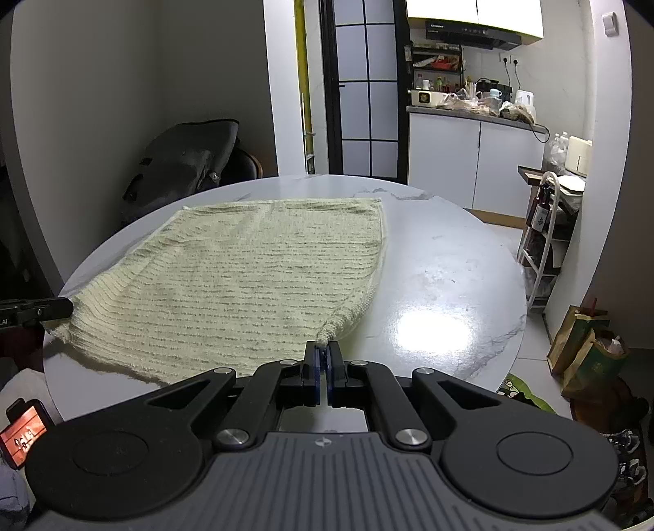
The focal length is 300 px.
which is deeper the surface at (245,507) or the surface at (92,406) The surface at (92,406).
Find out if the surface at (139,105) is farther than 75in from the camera No.
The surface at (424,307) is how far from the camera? 9.4in.
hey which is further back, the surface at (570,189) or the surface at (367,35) The surface at (367,35).
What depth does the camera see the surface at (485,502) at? 1.3in.
